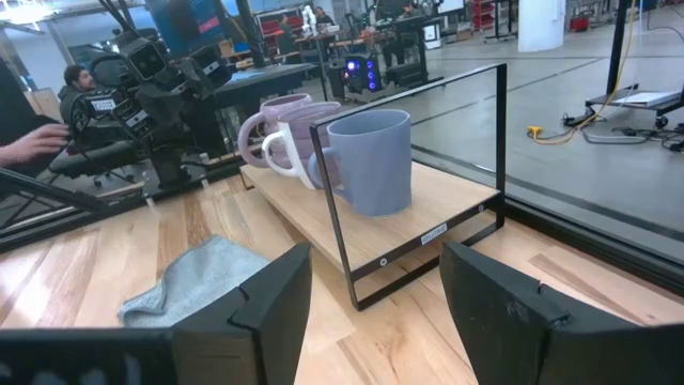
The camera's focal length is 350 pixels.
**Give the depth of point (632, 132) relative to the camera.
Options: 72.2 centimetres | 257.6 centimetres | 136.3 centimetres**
257.6 centimetres

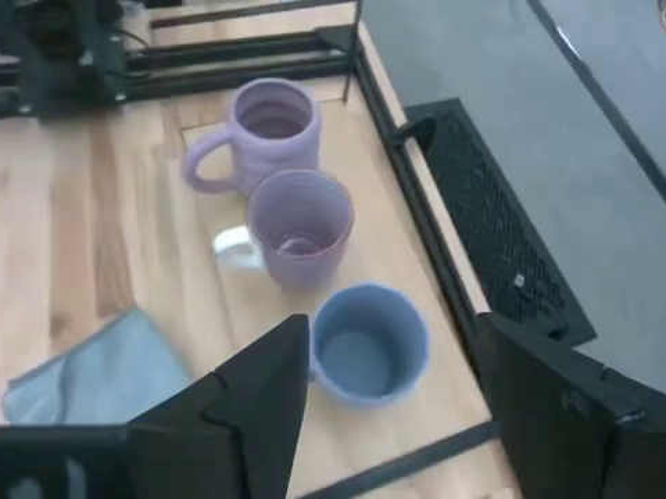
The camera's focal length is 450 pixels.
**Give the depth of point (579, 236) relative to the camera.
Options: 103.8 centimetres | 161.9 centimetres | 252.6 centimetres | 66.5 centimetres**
161.9 centimetres

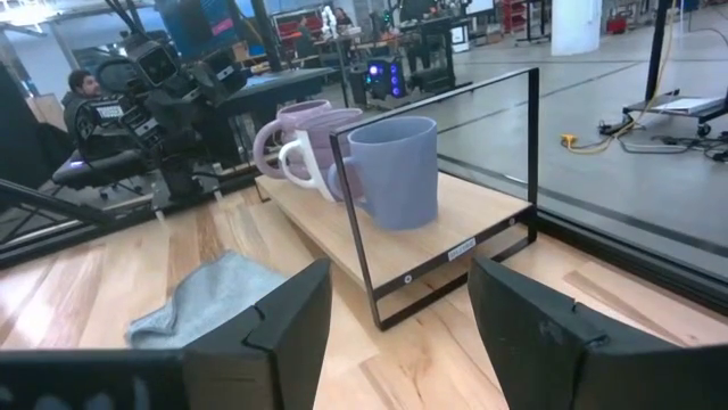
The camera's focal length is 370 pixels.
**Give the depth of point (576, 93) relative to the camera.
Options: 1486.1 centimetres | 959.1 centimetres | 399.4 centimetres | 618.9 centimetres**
399.4 centimetres

